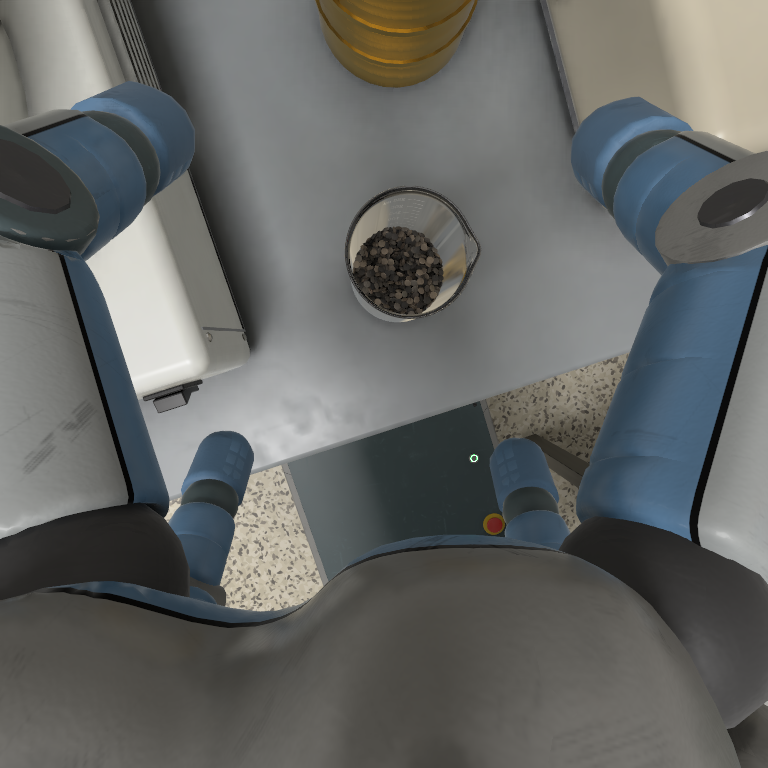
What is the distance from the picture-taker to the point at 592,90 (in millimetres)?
304

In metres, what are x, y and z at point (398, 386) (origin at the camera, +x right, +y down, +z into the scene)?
(0.011, 0.002, 0.366)

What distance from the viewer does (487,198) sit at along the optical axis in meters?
0.356

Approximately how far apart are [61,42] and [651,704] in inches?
12.14

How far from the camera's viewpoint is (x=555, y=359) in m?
0.370

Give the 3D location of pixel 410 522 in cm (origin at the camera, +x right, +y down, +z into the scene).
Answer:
(5.7, 29.8, 105.0)

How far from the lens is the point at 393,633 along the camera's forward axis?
0.101 feet

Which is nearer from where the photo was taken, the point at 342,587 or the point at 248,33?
the point at 342,587

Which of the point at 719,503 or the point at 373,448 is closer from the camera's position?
the point at 719,503

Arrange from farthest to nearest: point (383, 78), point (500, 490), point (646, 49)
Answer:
point (383, 78) > point (646, 49) > point (500, 490)

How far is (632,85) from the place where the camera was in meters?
0.268

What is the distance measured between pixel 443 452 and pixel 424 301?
725mm

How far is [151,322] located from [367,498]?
2.796ft

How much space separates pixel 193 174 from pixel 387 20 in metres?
0.164

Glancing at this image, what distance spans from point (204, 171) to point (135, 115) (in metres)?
0.277

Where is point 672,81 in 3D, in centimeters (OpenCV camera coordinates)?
(14.2, -14.9, 24.1)

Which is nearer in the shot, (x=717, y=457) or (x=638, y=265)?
(x=717, y=457)

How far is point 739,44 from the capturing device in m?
0.228

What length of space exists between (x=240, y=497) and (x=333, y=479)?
0.875 meters

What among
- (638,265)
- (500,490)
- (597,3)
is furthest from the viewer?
(638,265)

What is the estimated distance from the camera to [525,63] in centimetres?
34.9

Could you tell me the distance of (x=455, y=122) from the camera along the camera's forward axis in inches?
13.78

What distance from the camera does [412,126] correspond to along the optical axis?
34.9 cm
